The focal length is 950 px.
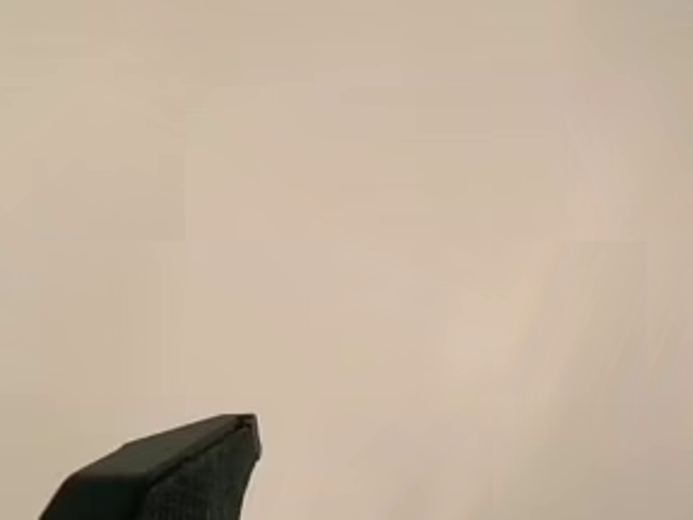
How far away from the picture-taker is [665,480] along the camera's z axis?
0.191m

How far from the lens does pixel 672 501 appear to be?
7.38 inches

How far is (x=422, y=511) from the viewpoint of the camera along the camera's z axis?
202 mm

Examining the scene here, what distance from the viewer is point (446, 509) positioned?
0.201 meters

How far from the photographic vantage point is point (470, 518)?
198 mm

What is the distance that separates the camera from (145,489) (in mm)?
77

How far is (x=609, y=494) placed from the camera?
19.3 centimetres

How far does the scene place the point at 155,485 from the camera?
0.078m
